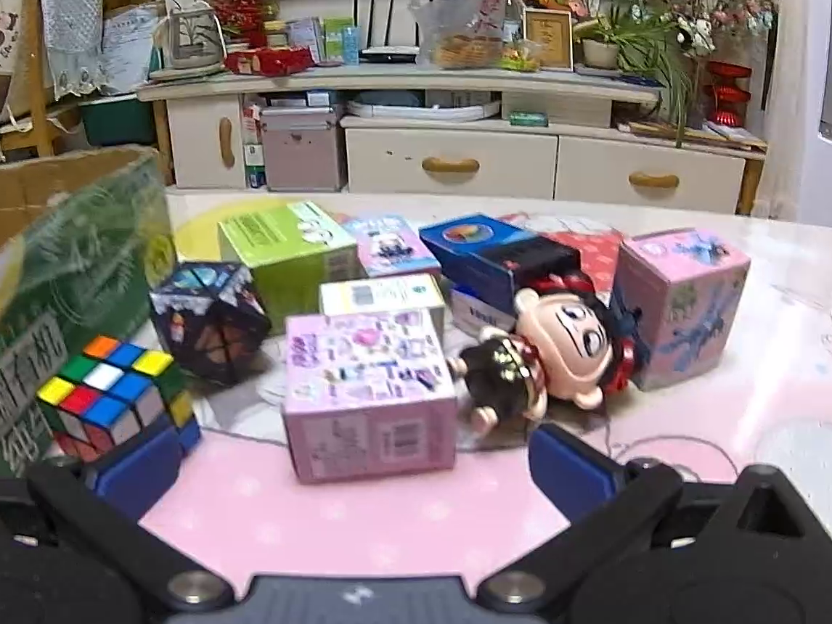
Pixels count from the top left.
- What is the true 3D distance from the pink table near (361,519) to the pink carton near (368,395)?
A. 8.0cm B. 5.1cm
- B
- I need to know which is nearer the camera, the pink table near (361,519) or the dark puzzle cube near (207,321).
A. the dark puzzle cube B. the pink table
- B
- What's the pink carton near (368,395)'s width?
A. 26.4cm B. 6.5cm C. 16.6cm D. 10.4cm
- B
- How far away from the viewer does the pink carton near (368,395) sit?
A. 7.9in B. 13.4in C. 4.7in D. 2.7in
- A
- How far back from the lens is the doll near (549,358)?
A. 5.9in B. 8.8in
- B
